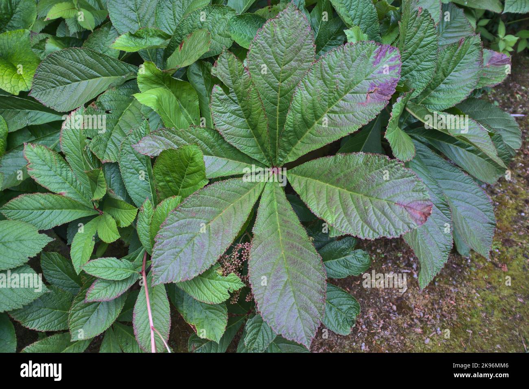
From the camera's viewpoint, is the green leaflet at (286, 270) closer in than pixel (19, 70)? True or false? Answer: true
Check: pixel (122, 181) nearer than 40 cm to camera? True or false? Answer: false
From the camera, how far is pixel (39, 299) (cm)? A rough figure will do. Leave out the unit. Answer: 84
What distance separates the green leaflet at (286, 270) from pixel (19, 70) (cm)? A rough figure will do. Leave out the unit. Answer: 59
